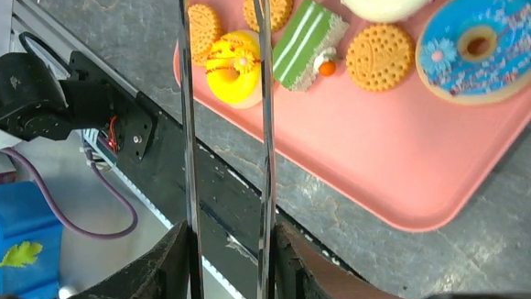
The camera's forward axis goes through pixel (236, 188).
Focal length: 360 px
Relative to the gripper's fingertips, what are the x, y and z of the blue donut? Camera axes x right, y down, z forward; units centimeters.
(14.2, -9.7, 6.1)
